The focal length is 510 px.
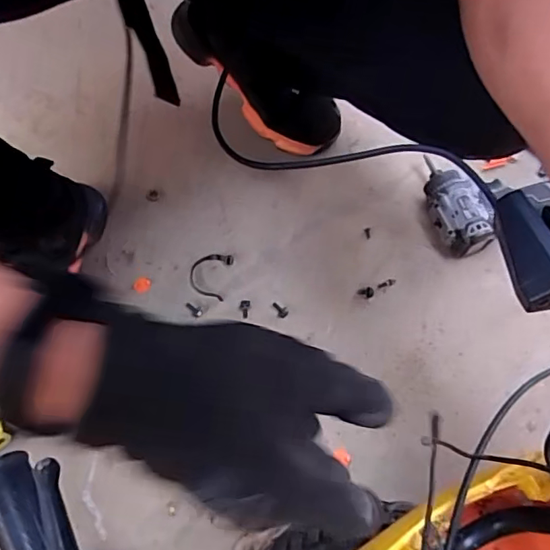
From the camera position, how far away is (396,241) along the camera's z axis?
2.166 ft

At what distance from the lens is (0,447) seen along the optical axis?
556mm

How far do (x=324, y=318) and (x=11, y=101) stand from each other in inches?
22.02

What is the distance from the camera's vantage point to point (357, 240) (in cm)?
66.5

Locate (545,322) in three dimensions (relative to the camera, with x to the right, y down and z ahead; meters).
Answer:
(0.333, 0.058, 0.624)

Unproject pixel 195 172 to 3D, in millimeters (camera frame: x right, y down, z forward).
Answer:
(-112, -145, 718)

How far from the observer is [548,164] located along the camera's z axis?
0.988 feet

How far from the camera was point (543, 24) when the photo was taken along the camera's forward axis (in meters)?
0.291

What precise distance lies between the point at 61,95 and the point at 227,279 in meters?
0.395

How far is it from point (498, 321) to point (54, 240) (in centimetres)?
53.6

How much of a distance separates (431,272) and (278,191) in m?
0.230

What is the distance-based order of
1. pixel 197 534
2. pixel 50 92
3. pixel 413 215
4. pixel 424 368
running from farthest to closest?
pixel 50 92 → pixel 413 215 → pixel 424 368 → pixel 197 534

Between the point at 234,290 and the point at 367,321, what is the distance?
6.63 inches

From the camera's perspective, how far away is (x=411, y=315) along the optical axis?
62.8 cm

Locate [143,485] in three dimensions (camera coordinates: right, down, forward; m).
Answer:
(-0.144, 0.229, 0.550)

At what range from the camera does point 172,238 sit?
0.671 meters

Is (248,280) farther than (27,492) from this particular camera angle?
Yes

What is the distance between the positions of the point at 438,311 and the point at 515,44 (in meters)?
0.381

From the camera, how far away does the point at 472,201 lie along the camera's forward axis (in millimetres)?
619

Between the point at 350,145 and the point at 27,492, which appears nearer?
the point at 27,492

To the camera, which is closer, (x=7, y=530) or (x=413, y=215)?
(x=7, y=530)

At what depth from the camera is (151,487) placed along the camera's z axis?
0.551 meters

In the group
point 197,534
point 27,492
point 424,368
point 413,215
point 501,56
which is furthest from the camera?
point 413,215
